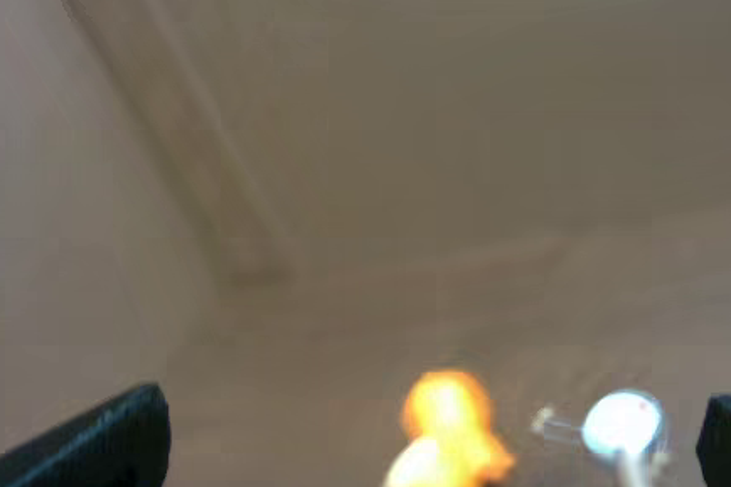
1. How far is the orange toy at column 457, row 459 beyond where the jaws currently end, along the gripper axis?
176 mm or so.
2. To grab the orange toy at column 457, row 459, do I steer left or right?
Right for the orange toy at column 457, row 459.
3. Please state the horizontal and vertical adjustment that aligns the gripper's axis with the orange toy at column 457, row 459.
It's 12 mm right and 221 mm down.
